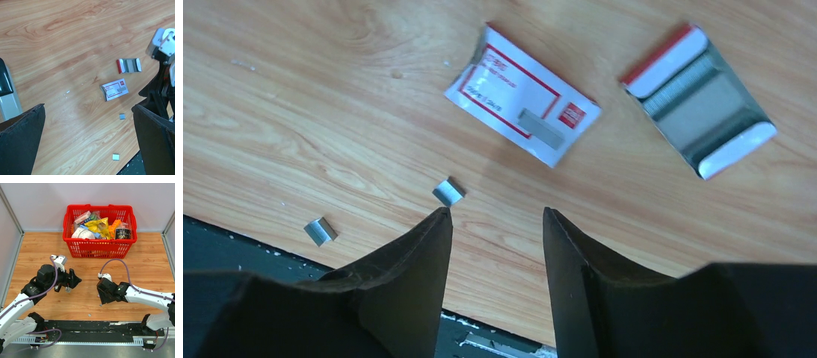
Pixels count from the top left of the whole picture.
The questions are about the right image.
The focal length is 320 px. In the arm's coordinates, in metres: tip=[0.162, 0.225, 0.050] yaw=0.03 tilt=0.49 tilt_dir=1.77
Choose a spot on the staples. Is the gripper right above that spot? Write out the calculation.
Staples: pixel (540, 128)
Going straight down, the gripper lands at: (502, 181)
Error right in the image ≈ 0.020 m
Error up in the image ≈ 0.034 m
Image right, in the arm's axes = (cos(yaw), sin(yaw)) = (cos(0.03), sin(0.03)) = (1.000, 0.030)
Image up, in the arm's axes = (-sin(yaw), cos(yaw)) = (-0.030, 1.000)
Move = error right × image right + error up × image up = 0.020 × (1.000, 0.030) + 0.034 × (-0.030, 1.000) = (0.019, 0.035) m
New position = tip + move = (0.162, 0.225) + (0.019, 0.035) = (0.181, 0.260) m
Distance to move = √(0.019² + 0.035²) = 0.040 m
Lined up (within 0.02 m)? 0.040 ≥ 0.02, so no
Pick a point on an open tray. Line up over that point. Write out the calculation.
Open tray: pixel (738, 147)
Going straight down, the gripper lands at: (502, 181)
Error right in the image ≈ 0.118 m
Error up in the image ≈ 0.026 m
Image right, in the arm's axes = (cos(yaw), sin(yaw)) = (cos(0.03), sin(0.03)) = (1.000, 0.030)
Image up, in the arm's axes = (-sin(yaw), cos(yaw)) = (-0.030, 1.000)
Move = error right × image right + error up × image up = 0.118 × (1.000, 0.030) + 0.026 × (-0.030, 1.000) = (0.117, 0.030) m
New position = tip + move = (0.162, 0.225) + (0.117, 0.030) = (0.279, 0.255) m
Distance to move = √(0.117² + 0.030²) = 0.121 m
Lined up before moving (within 0.02 m)? 0.121 ≥ 0.02, so no
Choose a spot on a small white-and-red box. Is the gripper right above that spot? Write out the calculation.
Small white-and-red box: pixel (512, 97)
Going straight down, the gripper lands at: (502, 181)
Error right in the image ≈ 0.005 m
Error up in the image ≈ 0.050 m
Image right, in the arm's axes = (cos(yaw), sin(yaw)) = (cos(0.03), sin(0.03)) = (1.000, 0.030)
Image up, in the arm's axes = (-sin(yaw), cos(yaw)) = (-0.030, 1.000)
Move = error right × image right + error up × image up = 0.005 × (1.000, 0.030) + 0.050 × (-0.030, 1.000) = (0.004, 0.050) m
New position = tip + move = (0.162, 0.225) + (0.004, 0.050) = (0.166, 0.275) m
Distance to move = √(0.004² + 0.050²) = 0.050 m
Lined up (within 0.02 m)? 0.050 ≥ 0.02, so no
